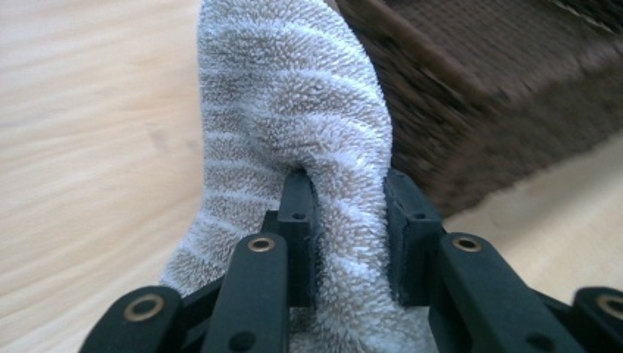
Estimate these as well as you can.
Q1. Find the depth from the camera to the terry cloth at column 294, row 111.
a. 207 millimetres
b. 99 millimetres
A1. b

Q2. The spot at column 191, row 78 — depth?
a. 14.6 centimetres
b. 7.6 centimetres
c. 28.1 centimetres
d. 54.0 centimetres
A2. c

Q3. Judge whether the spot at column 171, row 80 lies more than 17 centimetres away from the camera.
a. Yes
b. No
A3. a

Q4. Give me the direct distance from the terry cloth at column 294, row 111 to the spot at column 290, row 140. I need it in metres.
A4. 0.009 metres.

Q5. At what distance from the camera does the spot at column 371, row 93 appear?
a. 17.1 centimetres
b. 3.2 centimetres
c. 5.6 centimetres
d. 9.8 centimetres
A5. d

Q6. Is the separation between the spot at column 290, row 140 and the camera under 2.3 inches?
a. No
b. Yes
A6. a

